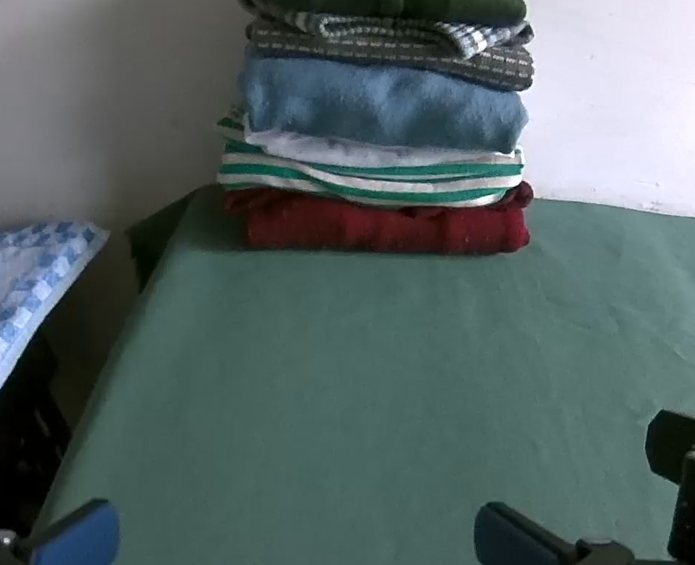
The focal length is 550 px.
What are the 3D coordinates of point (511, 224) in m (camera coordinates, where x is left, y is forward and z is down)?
(-0.150, 0.491, -0.056)

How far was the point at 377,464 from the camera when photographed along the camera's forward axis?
31.7cm

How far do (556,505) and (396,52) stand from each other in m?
0.33

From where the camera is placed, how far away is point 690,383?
381 mm

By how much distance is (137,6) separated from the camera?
19.76 inches

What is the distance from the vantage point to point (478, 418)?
350 millimetres

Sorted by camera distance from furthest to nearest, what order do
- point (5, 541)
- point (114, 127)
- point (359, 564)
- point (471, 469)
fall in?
point (114, 127) → point (471, 469) → point (359, 564) → point (5, 541)

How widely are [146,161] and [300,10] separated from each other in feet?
1.03

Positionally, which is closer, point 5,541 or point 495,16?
point 5,541

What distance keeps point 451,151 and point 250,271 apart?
0.664 ft

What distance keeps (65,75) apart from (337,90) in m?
0.35

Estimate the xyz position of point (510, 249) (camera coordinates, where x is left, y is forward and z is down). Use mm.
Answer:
(-153, 502, -34)

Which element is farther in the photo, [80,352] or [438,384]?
[80,352]

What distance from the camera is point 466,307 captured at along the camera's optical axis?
1.462 feet

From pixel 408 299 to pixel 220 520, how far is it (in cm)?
24.0

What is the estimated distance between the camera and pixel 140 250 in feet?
2.15

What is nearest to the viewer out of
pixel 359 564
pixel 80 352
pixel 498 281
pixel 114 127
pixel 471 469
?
pixel 359 564

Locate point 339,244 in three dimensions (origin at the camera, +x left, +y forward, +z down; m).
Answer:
(0.007, 0.499, -0.034)

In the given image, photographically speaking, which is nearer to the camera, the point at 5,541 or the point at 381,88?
the point at 5,541

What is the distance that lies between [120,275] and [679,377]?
649 mm

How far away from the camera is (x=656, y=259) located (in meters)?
0.53

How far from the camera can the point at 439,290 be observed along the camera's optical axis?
1.524 feet

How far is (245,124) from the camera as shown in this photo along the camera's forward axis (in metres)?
0.43
